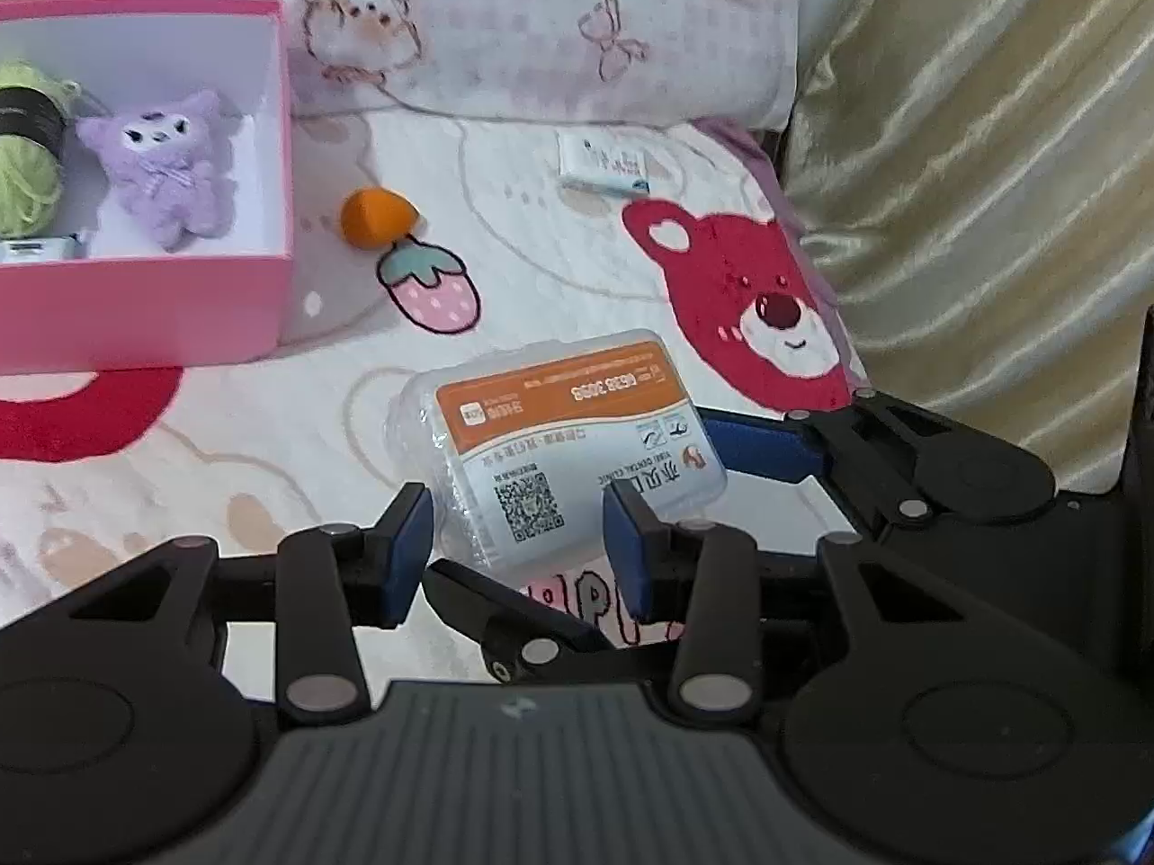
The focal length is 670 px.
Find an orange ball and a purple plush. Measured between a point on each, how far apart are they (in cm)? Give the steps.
Orange ball: at (379, 218), depth ≈ 41.8 cm
Purple plush: at (158, 158), depth ≈ 36.8 cm
Gap in the image plane ≈ 14.1 cm
Depth gap = 41.8 - 36.8 = 5.0 cm
Distance = sqrt(gap in the image plane^2 + depth gap^2) = sqrt(14.1^2 + 5.0^2) = 15.0 cm
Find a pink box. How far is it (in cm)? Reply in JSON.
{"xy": [129, 304], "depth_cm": 28.5}
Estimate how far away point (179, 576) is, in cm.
8.0
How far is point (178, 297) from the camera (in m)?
0.29
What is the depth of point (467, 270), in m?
0.46
